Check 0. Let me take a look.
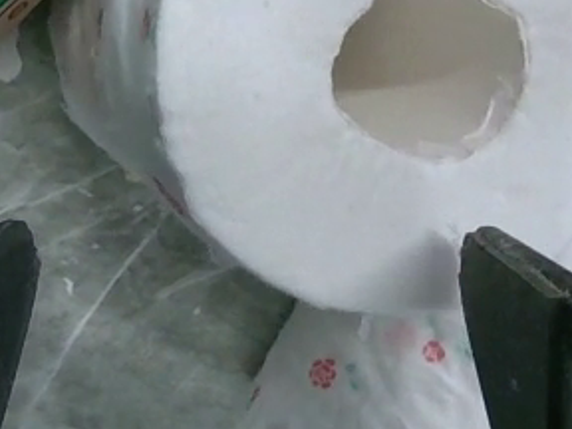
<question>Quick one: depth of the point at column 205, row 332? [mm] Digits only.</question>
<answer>279</answer>
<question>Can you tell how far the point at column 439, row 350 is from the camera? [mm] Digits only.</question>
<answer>209</answer>
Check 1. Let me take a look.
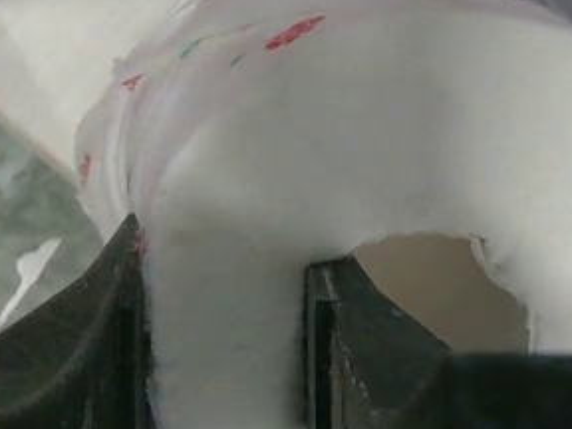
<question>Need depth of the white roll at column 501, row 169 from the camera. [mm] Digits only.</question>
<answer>112</answer>
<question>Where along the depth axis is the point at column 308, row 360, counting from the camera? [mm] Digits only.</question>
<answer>114</answer>
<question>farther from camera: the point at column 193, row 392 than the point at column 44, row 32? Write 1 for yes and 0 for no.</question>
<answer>0</answer>
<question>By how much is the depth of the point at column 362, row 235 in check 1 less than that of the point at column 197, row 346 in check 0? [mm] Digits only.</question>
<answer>167</answer>
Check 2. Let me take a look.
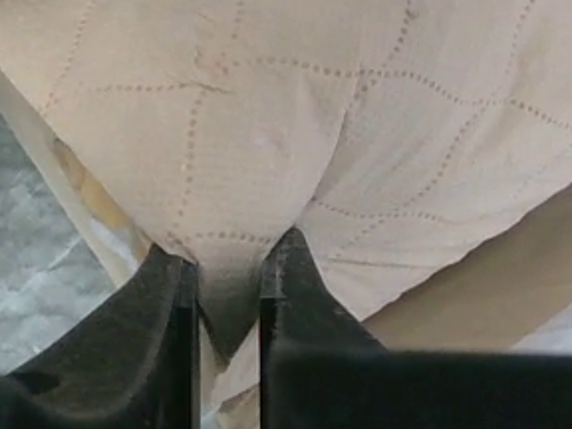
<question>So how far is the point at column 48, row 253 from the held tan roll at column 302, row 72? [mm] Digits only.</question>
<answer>123</answer>
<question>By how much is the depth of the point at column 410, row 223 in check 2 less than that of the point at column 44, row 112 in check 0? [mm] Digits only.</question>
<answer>70</answer>
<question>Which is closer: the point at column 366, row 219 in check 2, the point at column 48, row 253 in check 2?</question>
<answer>point at column 366, row 219 in check 2</answer>
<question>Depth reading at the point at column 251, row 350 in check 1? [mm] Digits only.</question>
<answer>116</answer>
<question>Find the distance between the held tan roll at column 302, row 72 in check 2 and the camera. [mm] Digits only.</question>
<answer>135</answer>
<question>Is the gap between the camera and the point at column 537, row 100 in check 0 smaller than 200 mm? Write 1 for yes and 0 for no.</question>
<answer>1</answer>
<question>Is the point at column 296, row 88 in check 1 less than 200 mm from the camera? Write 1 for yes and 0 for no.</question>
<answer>1</answer>
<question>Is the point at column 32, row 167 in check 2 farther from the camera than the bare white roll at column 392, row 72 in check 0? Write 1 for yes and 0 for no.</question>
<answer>1</answer>
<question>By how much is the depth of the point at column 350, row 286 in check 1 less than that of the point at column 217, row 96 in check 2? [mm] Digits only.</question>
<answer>20</answer>
